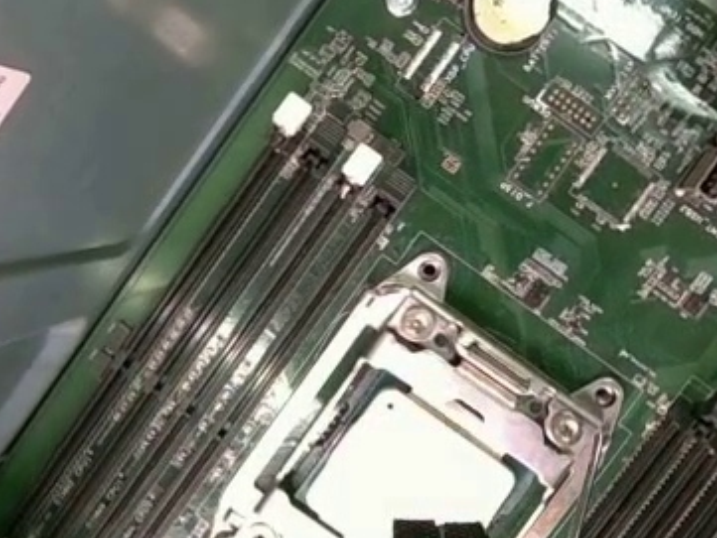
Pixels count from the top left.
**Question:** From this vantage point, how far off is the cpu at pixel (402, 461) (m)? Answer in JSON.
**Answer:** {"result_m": 0.201}

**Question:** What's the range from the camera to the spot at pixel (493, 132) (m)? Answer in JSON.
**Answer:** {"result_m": 0.200}

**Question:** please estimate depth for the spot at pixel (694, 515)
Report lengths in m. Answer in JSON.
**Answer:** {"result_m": 0.202}

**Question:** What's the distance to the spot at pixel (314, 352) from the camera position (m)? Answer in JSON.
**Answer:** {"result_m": 0.207}

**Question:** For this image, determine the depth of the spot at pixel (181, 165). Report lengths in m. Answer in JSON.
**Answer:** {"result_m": 0.197}

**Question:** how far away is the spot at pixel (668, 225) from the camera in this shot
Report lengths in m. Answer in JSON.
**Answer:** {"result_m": 0.199}

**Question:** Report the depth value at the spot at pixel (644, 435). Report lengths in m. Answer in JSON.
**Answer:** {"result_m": 0.205}

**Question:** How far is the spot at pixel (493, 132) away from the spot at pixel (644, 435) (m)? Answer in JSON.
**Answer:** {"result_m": 0.088}

